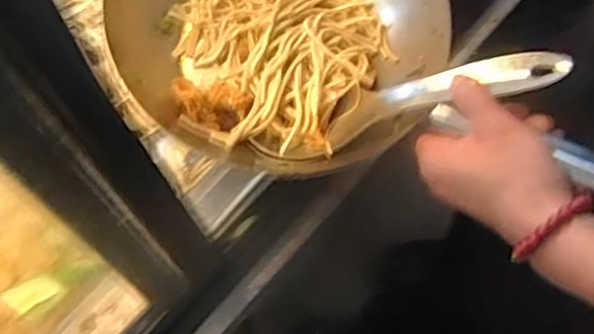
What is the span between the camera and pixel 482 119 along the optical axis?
381mm

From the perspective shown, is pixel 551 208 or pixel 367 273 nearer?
pixel 551 208

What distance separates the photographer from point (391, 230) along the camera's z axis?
4.138ft

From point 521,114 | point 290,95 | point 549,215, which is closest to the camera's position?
point 549,215

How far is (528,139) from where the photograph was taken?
368 mm

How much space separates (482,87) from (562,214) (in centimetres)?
9.2

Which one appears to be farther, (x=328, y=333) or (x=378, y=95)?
(x=328, y=333)

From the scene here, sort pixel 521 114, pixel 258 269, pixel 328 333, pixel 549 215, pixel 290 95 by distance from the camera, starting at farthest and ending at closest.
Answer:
pixel 328 333, pixel 258 269, pixel 290 95, pixel 521 114, pixel 549 215

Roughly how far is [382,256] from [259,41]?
0.859 meters

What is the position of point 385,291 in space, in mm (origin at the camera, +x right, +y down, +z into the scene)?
(176, 243, 1240)

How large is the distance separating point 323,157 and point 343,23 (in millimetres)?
118

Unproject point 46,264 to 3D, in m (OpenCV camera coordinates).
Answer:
(-0.199, 0.077, 0.491)

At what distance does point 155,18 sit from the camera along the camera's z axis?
1.582 ft

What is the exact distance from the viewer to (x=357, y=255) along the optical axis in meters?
1.262

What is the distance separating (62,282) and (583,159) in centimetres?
38.9

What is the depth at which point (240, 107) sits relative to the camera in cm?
46.4

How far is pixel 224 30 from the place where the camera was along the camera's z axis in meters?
0.485

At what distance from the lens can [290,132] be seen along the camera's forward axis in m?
0.467

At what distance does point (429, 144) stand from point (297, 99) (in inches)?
4.20

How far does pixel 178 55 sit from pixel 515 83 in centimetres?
25.6

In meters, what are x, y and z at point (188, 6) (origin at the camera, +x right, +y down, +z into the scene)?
(-0.089, -0.132, 0.493)

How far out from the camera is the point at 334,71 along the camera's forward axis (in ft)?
1.532

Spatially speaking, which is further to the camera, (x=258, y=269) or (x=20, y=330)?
(x=258, y=269)
